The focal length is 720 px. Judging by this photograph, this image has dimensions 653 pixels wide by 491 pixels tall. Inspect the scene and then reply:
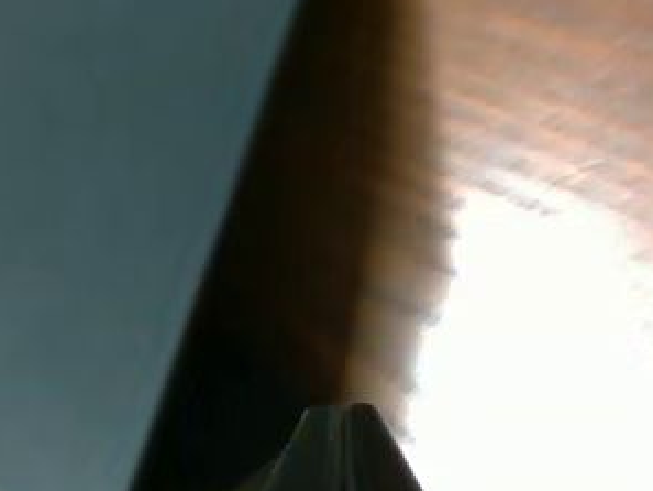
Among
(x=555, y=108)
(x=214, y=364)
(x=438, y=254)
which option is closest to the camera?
(x=555, y=108)

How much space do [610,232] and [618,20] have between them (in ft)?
0.14

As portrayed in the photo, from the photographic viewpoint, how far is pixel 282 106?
0.601 feet

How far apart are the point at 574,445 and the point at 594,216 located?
0.05 meters

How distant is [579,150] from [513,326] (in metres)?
0.04

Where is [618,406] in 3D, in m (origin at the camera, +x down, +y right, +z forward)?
(0.034, 0.063, 0.153)

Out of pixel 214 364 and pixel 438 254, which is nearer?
pixel 438 254

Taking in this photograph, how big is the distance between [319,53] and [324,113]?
15 millimetres

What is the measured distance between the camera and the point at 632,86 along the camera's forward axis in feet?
0.43

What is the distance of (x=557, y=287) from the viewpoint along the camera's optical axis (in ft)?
0.50

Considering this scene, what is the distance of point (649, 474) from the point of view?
0.15 meters

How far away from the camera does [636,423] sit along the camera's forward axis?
0.499ft

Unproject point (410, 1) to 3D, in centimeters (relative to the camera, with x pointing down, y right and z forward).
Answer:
(-5.4, 1.8, 15.3)

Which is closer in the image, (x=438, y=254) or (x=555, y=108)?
(x=555, y=108)

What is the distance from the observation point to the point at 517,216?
15.4 cm

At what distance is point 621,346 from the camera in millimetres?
149

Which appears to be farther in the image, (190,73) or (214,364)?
(214,364)

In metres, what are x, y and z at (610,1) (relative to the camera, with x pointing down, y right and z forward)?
(-0.046, 0.053, 0.129)

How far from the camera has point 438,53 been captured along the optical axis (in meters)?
0.15

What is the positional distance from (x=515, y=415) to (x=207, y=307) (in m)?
0.10

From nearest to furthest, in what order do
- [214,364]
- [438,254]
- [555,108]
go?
[555,108]
[438,254]
[214,364]

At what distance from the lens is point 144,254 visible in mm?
153

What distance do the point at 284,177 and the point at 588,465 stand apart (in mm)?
101
